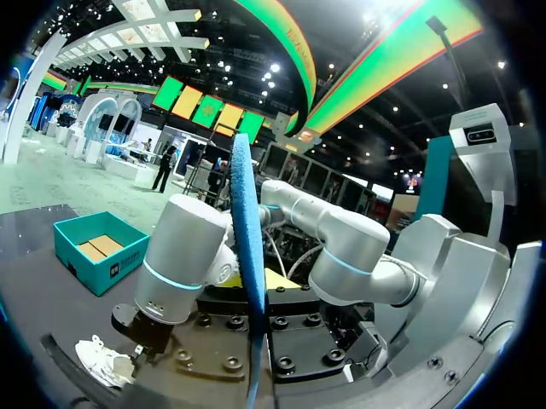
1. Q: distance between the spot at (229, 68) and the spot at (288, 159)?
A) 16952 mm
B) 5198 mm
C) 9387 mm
B) 5198 mm
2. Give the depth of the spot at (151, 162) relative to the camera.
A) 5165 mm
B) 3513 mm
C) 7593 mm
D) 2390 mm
A) 5165 mm
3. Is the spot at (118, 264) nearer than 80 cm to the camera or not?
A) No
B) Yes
B) Yes
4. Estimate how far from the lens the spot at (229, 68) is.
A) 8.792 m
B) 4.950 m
B) 4.950 m
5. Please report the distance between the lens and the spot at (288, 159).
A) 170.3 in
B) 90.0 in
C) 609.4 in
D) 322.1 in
B) 90.0 in
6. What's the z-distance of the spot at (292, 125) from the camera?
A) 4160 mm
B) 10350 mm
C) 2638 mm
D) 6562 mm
D) 6562 mm
